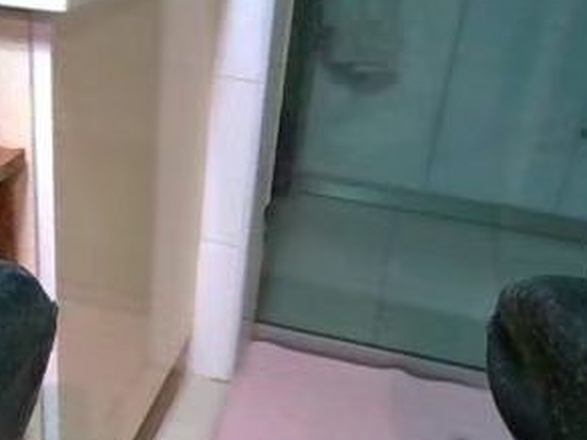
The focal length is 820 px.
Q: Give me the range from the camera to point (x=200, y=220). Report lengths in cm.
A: around 128.8 cm
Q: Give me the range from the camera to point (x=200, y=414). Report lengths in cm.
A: around 133.9 cm
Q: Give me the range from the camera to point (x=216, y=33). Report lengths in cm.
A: around 115.2 cm
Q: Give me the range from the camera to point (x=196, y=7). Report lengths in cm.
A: around 102.8 cm
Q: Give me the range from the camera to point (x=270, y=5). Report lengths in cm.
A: around 114.0 cm
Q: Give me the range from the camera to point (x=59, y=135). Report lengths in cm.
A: around 69.6 cm
